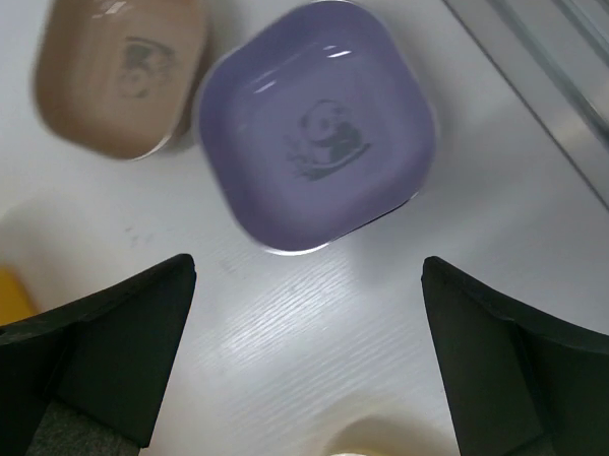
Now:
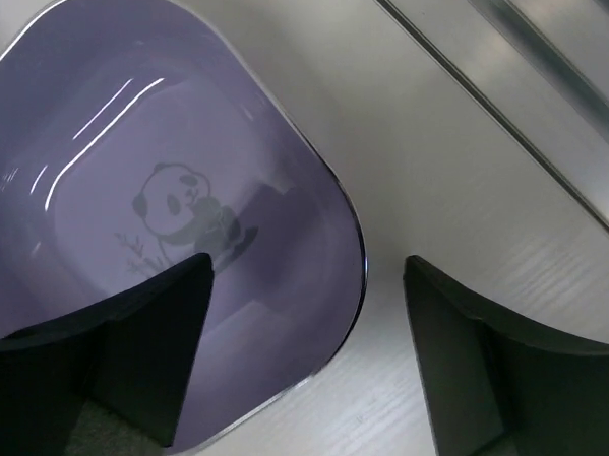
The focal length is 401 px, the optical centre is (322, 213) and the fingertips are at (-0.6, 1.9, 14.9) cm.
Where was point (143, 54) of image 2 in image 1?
[343, 36]
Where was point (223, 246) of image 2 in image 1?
[348, 151]
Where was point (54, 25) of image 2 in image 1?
[306, 12]
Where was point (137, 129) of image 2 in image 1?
[319, 77]
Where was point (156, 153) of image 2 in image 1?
[323, 93]
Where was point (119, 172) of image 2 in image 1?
[299, 99]
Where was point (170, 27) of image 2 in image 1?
[366, 24]
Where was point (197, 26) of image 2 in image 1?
[380, 27]
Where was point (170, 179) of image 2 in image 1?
[326, 109]
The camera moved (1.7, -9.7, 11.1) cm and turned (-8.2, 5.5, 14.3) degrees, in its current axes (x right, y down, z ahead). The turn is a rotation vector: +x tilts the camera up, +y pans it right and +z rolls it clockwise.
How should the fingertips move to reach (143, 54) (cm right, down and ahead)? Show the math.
In image 1: (343, 36)
Lens distortion: small
With the camera's turn undone = (343, 36) rotated by (8.2, -5.5, -14.3) degrees = (249, -33)
Parallax in x = 249 - 143 = 106 px
Pixels from centre = 249 - 322 = -73 px
Depth = (focal length * move right - pixels from centre * move ahead) / parallax = (401 * 1.7 - (-73) * 11.1) / 106 = (681.7 - (-810.3)) / 106 = 1492 / 106 = 14.1 cm
Right of the camera: about -6.4 cm
Down from the camera: about -5.7 cm
From the fingertips = (right, down, depth) - fingertips = (-6.4, -5.7, 14.1) - (-0.6, 1.9, 14.9) = (-5.8, -7.6, -0.8) cm
Would the fingertips close on that exact spot? no
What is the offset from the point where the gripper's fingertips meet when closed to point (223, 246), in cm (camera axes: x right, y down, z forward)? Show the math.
In image 1: (348, 151)
Lens distortion: small
With the camera's turn undone = (348, 151) rotated by (8.2, -5.5, -14.3) degrees = (286, 91)
Parallax in y = 91 - 246 = -155 px
Pixels from centre = 91 - 213 = -122 px
Depth = (focal length * move down - pixels from centre * move ahead) / parallax = (401 * (-9.7) - (-122) * 11.1) / (-155) = (-3889.7 - (-1354.2)) / (-155) = -2535.5 / (-155) = 16.4 cm
Right of the camera = (x - centre x) * depth / focal length = (223 - 322) * 16.4 / 401 = -4.0 cm
Down from the camera = (y - centre y) * depth / focal length = (246 - 213) * 16.4 / 401 = 1.3 cm
From the fingertips = (right, down, depth) - fingertips = (-4.0, 1.3, 16.4) - (-0.6, 1.9, 14.9) = (-3.4, -0.6, 1.5) cm
Would the fingertips close on that exact spot? maybe
